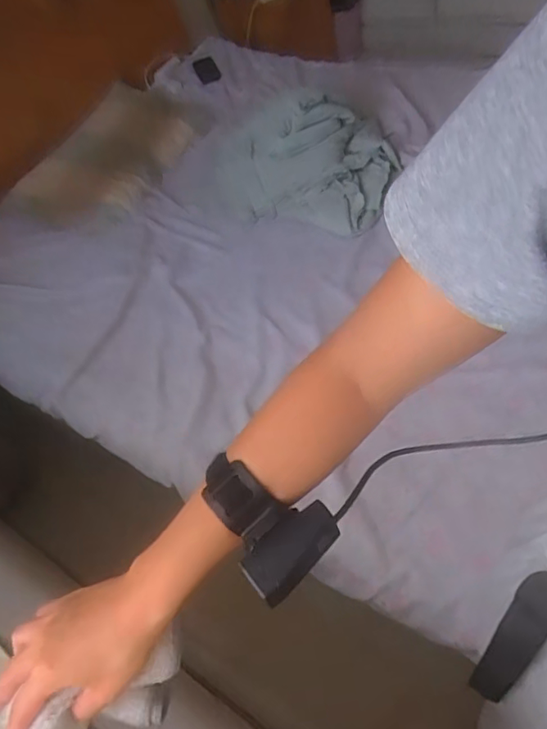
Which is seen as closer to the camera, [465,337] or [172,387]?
[465,337]

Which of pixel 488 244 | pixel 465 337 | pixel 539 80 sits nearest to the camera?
pixel 539 80

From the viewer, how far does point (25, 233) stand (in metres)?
1.547

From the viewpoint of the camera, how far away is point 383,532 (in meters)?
0.880

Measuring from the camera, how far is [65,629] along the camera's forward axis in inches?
14.62

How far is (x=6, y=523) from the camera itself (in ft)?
4.924

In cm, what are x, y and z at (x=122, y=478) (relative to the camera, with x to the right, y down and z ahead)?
(-45.2, 34.1, 164.7)

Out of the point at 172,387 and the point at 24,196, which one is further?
the point at 24,196

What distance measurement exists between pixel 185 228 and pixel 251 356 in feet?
1.775

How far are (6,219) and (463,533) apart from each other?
56.39 inches

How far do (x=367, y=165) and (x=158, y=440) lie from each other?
0.930 meters

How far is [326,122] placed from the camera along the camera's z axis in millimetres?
1559

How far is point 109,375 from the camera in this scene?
1203mm

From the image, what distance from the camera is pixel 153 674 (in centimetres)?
40.2

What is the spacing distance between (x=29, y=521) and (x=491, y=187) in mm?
1607

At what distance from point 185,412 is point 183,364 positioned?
12.5cm

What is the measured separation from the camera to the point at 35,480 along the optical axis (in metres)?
1.535

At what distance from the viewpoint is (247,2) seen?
2327 mm

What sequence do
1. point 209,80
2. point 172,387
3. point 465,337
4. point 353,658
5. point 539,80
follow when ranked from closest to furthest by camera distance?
point 539,80, point 465,337, point 172,387, point 353,658, point 209,80

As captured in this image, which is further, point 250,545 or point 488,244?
point 250,545

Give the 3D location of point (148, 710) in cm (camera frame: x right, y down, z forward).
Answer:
(-9.3, 25.7, 41.0)

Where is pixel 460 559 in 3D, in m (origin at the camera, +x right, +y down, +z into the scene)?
(0.281, 0.292, 0.827)

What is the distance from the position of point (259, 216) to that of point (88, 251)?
0.476 m
